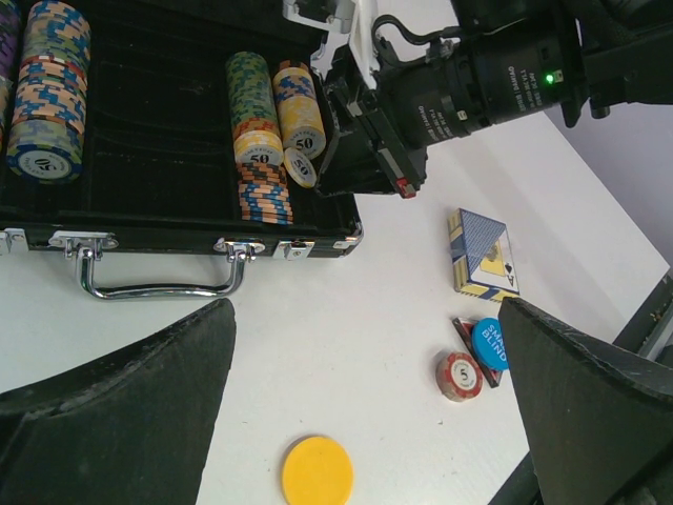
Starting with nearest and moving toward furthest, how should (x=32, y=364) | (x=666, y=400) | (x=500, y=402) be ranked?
(x=666, y=400), (x=32, y=364), (x=500, y=402)

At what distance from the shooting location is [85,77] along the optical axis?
13.62 inches

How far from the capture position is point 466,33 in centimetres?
25.6

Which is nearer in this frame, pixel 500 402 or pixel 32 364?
pixel 32 364

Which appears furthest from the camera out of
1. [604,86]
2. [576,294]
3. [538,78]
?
[576,294]

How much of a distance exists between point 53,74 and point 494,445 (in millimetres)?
434

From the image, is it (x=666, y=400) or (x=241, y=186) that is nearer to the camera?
(x=666, y=400)

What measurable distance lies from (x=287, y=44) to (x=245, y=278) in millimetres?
245

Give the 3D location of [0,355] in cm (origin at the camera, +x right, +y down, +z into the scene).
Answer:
(-19.0, 5.8, 27.0)

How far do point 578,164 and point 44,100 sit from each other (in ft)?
2.224

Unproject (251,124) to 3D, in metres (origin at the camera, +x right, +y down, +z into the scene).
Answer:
(-0.068, -0.104, 0.374)

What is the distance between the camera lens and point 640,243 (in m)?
0.640

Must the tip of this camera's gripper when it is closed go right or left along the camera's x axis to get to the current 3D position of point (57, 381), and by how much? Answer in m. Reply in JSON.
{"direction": "left", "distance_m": 0.062}

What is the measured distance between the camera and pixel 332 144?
1.091 ft

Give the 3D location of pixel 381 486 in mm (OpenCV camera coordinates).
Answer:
(32, 166, 317)

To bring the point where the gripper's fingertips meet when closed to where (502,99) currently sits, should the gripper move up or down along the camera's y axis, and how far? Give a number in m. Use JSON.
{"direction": "up", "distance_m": 0.110}

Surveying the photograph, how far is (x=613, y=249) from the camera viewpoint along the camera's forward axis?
0.599m

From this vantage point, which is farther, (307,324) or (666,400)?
(307,324)

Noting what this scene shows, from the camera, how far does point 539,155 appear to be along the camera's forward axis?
2.098 feet

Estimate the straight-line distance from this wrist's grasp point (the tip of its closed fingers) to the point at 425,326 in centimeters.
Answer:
26.7

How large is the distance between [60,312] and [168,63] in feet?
0.760

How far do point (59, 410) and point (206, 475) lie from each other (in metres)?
0.242

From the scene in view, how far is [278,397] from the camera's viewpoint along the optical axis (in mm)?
320

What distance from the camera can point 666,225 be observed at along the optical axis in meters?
0.675

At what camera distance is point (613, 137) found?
68.8cm

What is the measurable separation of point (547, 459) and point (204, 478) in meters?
0.232

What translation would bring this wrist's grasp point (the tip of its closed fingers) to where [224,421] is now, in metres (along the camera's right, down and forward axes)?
(-0.083, 0.091, 0.150)
